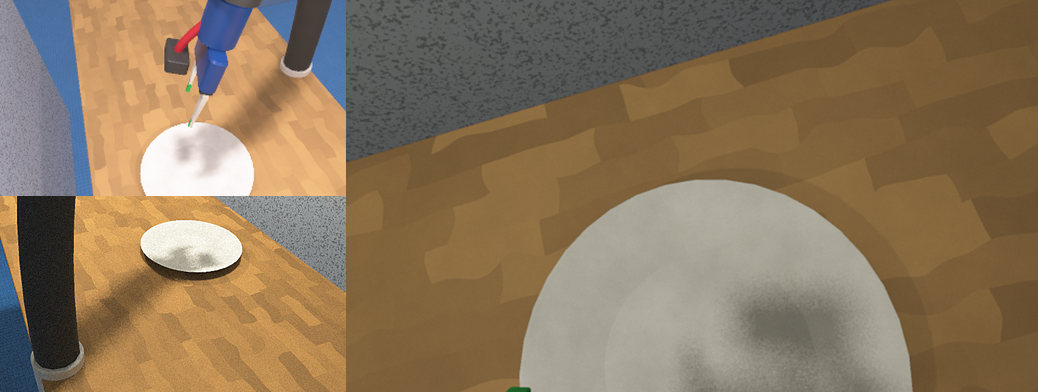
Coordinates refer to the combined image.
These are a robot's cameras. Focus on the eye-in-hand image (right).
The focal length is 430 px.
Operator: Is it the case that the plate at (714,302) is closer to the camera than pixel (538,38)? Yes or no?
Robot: yes
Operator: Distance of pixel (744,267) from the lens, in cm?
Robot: Roughly 31.8 centimetres from the viewpoint.
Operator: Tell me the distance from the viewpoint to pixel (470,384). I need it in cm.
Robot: About 32.3 centimetres.
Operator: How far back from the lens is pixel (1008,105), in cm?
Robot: About 33.1 centimetres from the camera.
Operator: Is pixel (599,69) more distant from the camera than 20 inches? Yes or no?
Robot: yes
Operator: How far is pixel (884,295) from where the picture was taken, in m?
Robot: I'd say 0.285 metres.
